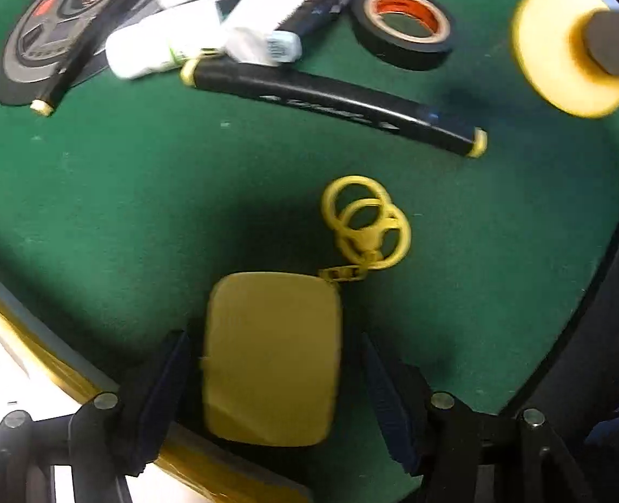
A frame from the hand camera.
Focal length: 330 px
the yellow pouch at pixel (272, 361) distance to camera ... 4.2 in
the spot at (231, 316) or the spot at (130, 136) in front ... The spot at (231, 316)
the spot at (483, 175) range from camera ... 5.6 in
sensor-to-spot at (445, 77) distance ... 5.9 in
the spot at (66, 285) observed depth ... 5.1 in
